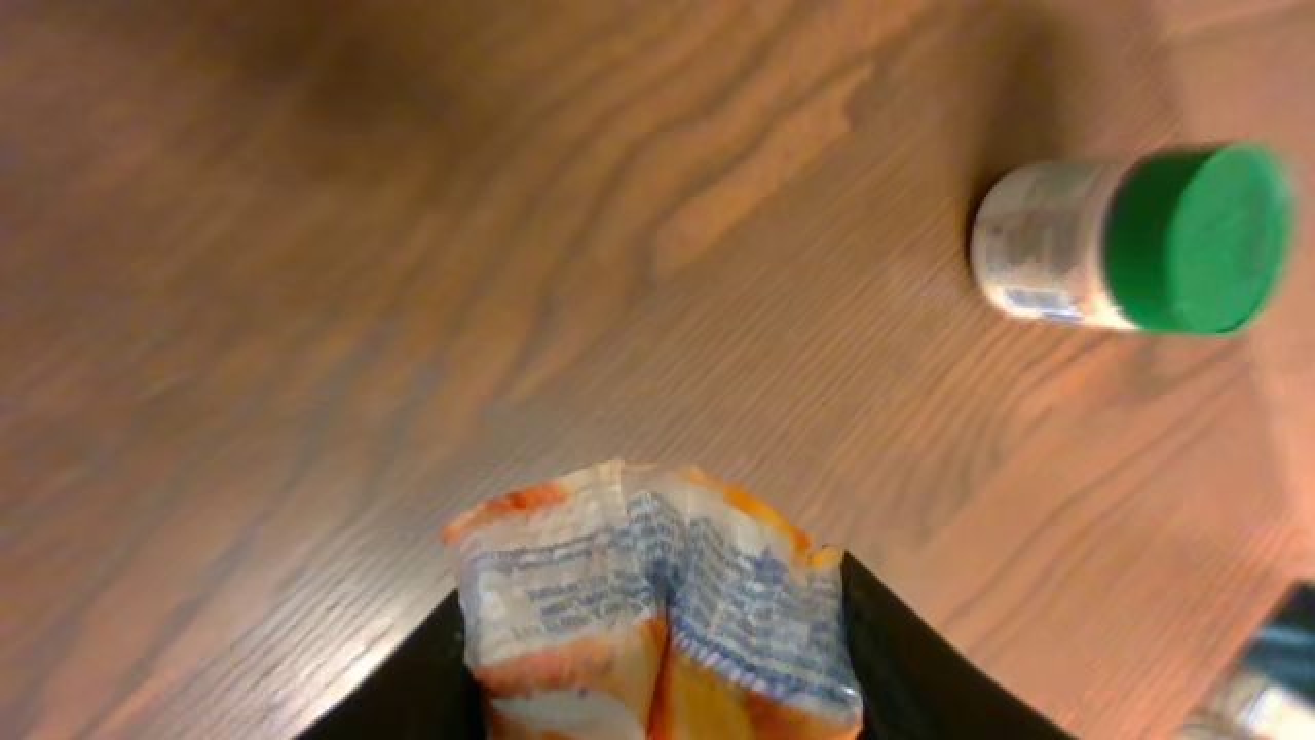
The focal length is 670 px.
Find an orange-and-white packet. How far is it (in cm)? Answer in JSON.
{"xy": [650, 595], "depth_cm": 7.2}
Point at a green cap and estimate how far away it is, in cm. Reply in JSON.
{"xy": [1198, 225], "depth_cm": 21.7}
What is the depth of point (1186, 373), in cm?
37.0
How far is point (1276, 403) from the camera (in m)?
0.408
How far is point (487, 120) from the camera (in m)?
0.213
